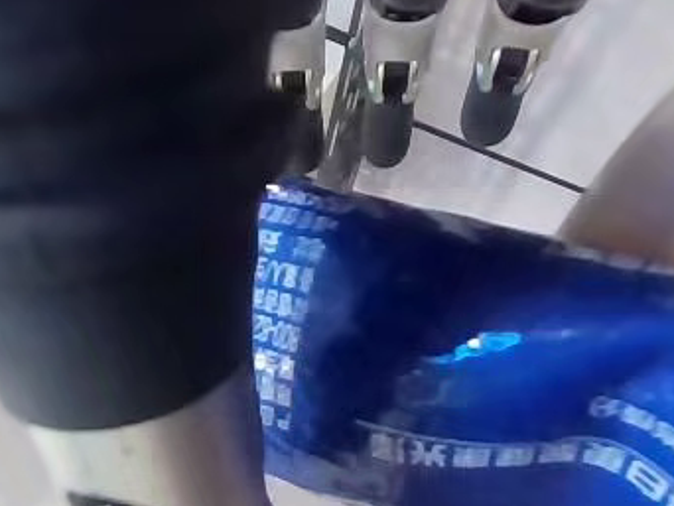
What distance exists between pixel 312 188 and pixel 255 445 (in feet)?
0.17

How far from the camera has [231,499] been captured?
69mm

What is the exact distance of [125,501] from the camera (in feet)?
0.21

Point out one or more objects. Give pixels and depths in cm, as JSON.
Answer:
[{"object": "tube", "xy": [566, 402], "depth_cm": 7.7}]

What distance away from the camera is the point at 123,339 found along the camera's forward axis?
0.173 feet

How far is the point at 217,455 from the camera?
0.06 m

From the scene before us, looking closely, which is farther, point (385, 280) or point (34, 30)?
point (385, 280)

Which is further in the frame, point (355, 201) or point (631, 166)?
point (631, 166)

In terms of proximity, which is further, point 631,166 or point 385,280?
point 631,166

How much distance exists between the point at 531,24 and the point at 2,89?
0.410 ft

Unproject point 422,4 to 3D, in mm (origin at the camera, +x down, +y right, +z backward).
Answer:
(-44, 15, -111)

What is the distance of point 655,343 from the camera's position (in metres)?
0.07

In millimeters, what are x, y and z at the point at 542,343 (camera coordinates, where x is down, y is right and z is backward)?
(12, 26, -78)

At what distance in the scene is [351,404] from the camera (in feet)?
0.30

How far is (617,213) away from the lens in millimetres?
141

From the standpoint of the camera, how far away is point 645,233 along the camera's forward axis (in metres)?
0.13
